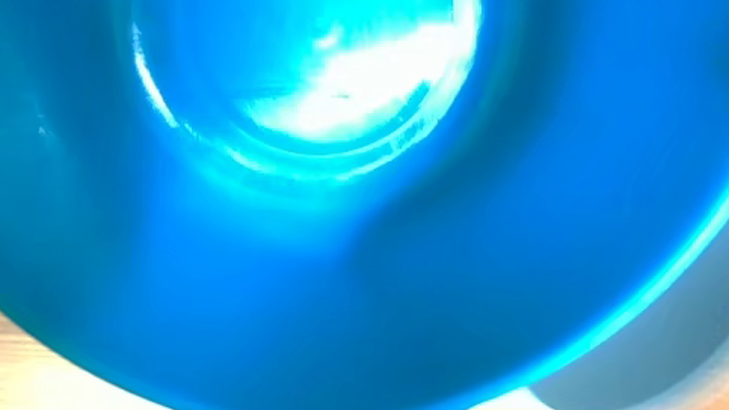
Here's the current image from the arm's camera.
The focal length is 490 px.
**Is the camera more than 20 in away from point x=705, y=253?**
No

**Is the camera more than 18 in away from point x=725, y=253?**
No

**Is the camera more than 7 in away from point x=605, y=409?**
Yes

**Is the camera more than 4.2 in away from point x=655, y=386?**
Yes

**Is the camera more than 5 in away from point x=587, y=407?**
Yes

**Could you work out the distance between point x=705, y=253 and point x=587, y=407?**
10.8 cm

